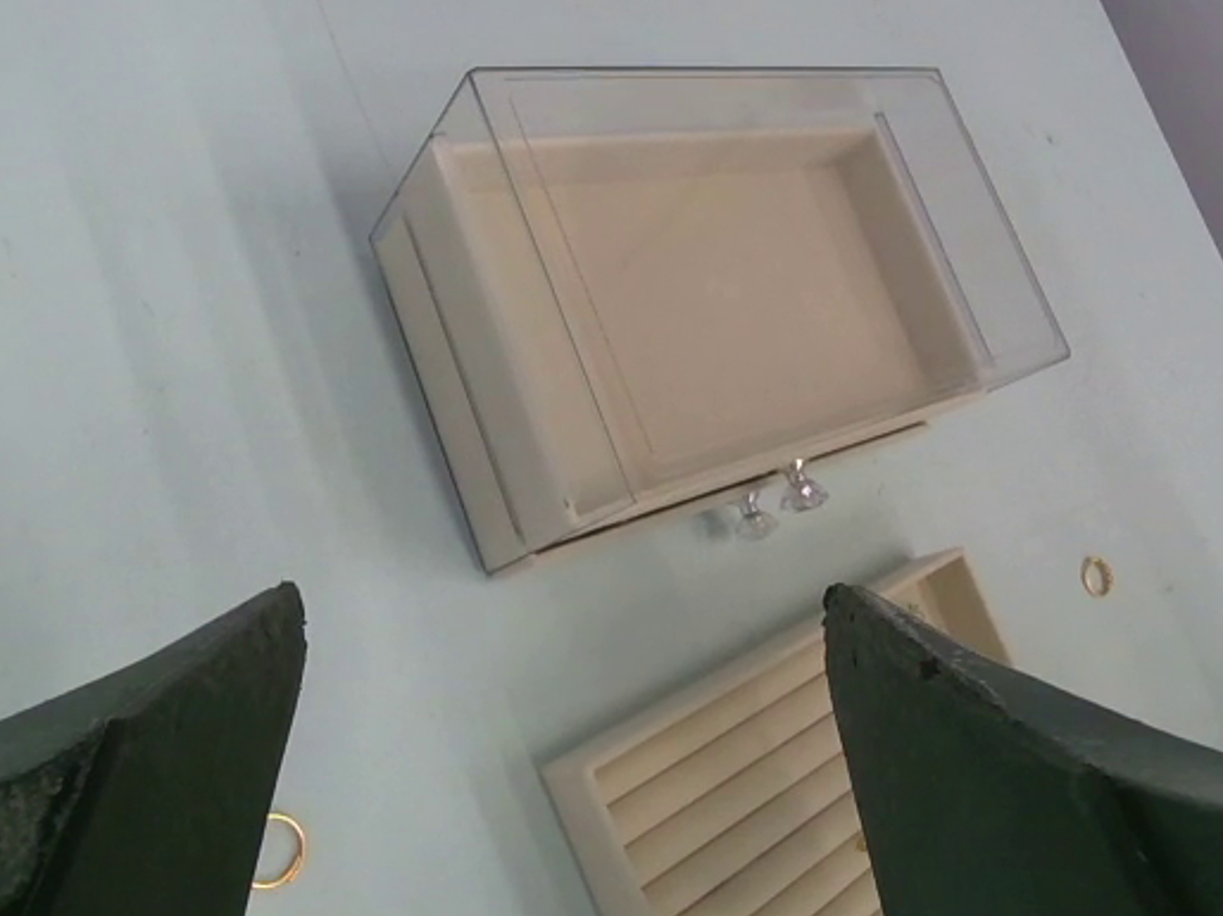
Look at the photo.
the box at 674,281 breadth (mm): 146
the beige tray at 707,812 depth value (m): 0.34
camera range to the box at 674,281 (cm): 36
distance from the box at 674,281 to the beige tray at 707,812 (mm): 201
